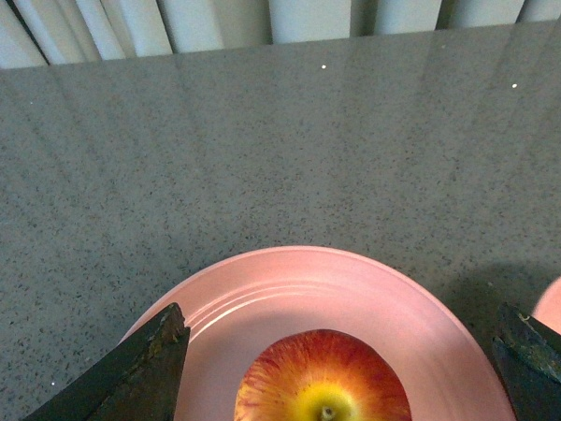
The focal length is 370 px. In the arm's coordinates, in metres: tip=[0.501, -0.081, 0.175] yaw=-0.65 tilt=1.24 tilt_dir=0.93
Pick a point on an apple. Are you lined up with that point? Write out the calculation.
Apple: at (319, 390)
Where the gripper would land if lowered vertically: (322, 375)
Error right in the picture ≈ -0.002 m
Error up in the picture ≈ -0.005 m
Picture right, in the arm's axes = (cos(yaw), sin(yaw)) = (cos(-0.65), sin(-0.65)) = (0.796, -0.605)
Picture up, in the arm's axes = (-sin(yaw), cos(yaw)) = (0.605, 0.796)
Move = error right * picture right + error up * picture up = -0.002 * (0.796, -0.605) + (-0.005) * (0.605, 0.796) = (-0.005, -0.003) m
Goal = tip + move = (0.501, -0.081) + (-0.005, -0.003) = (0.496, -0.084) m
Distance to move = sqrt((-0.005)^2 + (-0.003)^2) = 0.006 m
Lined up (within 0.02 m)? 0.006 < 0.02, so yes
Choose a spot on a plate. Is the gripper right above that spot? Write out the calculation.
Plate: at (260, 297)
Where the gripper would land if lowered vertically: (322, 375)
Error right in the picture ≈ -0.032 m
Error up in the picture ≈ 0.066 m
Picture right, in the arm's axes = (cos(yaw), sin(yaw)) = (cos(-0.65), sin(-0.65)) = (0.796, -0.605)
Picture up, in the arm's axes = (-sin(yaw), cos(yaw)) = (0.605, 0.796)
Move = error right * picture right + error up * picture up = -0.032 * (0.796, -0.605) + 0.066 * (0.605, 0.796) = (0.014, 0.072) m
Goal = tip + move = (0.501, -0.081) + (0.014, 0.072) = (0.515, -0.009) m
Distance to move = sqrt(0.014^2 + 0.072^2) = 0.073 m
Lined up (within 0.02 m)? 0.073 >= 0.02, so no
